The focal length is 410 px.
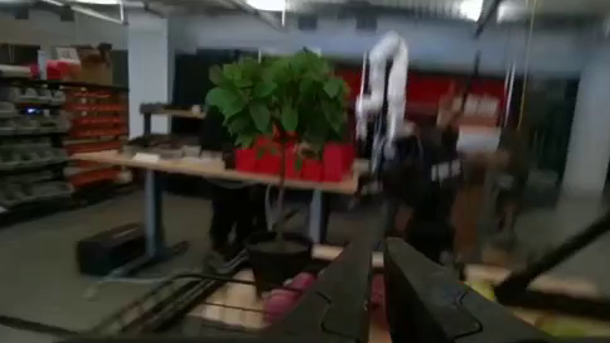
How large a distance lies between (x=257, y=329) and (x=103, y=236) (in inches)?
117.94

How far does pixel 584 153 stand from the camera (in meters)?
4.404

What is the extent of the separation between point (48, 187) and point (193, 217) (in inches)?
63.25

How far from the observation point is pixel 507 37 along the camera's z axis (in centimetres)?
454.2

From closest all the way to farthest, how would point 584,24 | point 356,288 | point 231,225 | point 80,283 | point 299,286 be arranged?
point 356,288 → point 299,286 → point 80,283 → point 231,225 → point 584,24

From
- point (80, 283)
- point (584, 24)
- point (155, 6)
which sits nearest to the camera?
point (80, 283)

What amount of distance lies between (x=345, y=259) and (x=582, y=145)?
17.639 ft

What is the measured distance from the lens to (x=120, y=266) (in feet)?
10.340

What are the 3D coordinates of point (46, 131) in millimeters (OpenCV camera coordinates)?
(-2674, -404, 4519)

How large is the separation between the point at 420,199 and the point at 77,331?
7.549 ft

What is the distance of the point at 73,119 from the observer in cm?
477.7

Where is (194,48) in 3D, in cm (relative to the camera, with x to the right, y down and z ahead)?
(-138.9, -156.2, 543.8)

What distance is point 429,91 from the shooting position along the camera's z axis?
482.8cm

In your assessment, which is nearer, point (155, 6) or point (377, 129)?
point (377, 129)

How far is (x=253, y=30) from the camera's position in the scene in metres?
5.260

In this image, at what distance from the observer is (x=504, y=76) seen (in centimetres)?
456.9

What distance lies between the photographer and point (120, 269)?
3.123 m

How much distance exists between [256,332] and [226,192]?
9.437 feet

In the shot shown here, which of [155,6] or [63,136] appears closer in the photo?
[63,136]

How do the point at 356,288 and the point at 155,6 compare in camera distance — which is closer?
the point at 356,288

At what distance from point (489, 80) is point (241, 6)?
3.140 meters

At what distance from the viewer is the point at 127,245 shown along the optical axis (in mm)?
3253

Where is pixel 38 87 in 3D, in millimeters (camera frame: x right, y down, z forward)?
(-2701, -847, 4462)
